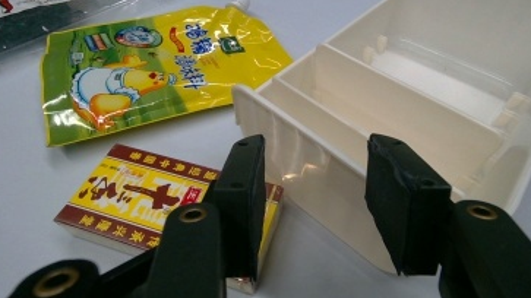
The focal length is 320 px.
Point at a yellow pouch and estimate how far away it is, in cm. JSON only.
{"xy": [155, 65], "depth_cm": 27.5}
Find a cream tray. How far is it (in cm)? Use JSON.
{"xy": [432, 100], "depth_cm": 18.7}
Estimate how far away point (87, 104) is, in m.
0.242
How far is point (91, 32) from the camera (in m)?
0.305
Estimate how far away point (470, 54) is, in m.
0.287
